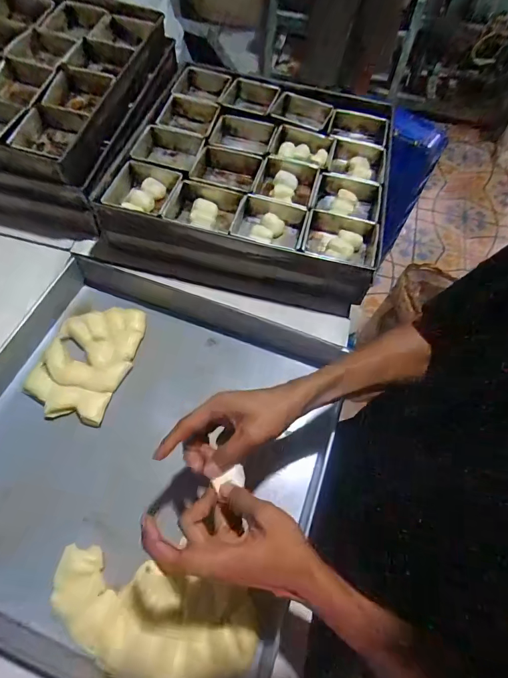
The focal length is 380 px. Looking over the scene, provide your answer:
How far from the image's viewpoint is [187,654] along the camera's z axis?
40.0 cm

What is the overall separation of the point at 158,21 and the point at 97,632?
0.997 m

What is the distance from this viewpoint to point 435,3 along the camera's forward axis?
114.9 cm

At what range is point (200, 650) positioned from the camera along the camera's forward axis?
402mm

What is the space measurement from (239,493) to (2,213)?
0.676 metres

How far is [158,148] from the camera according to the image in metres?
0.699

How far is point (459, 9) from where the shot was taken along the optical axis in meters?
1.317

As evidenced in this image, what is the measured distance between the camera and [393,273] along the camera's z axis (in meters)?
1.826

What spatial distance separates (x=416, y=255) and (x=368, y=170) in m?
1.300

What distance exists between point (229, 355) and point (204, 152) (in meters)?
0.365

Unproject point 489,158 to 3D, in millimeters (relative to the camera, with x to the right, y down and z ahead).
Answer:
(1355, -1040, 2187)

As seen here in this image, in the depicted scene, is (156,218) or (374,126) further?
(374,126)

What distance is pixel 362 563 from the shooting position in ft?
1.349

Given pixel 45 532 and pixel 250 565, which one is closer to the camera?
pixel 250 565

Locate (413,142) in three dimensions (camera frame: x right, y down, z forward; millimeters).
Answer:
(563, -692, 1342)

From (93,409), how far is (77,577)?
0.652 ft

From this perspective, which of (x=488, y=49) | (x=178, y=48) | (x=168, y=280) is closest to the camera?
(x=168, y=280)

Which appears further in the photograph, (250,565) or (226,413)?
(226,413)

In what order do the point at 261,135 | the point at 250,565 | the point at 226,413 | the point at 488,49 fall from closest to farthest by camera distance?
the point at 250,565 → the point at 226,413 → the point at 261,135 → the point at 488,49

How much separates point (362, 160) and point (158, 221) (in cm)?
40.4

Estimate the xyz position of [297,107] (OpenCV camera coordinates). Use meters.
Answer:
(0.091, -0.481, 0.789)

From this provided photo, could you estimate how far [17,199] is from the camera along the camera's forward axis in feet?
2.141

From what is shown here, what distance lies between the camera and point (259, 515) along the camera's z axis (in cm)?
32.0
